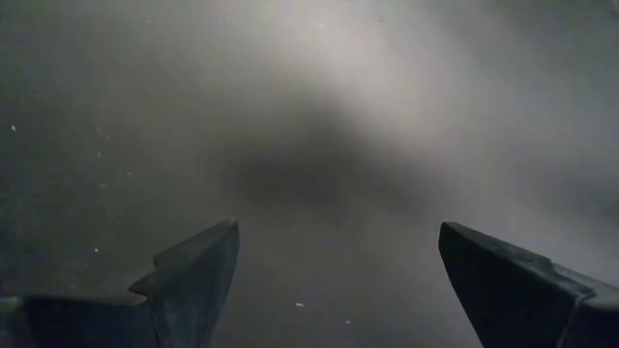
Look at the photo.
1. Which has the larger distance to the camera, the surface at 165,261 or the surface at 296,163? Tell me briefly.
That would be the surface at 296,163.
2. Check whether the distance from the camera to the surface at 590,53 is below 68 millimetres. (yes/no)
No
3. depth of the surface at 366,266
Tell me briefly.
It's 169 millimetres away.
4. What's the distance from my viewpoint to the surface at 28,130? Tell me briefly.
Somewhere near 159 millimetres.
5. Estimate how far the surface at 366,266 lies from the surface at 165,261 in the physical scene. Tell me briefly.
About 119 millimetres, straight-line.
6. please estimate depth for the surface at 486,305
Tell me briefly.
Estimated at 82 millimetres.
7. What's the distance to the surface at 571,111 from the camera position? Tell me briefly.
About 148 millimetres.
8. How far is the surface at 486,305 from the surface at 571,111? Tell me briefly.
About 122 millimetres apart.
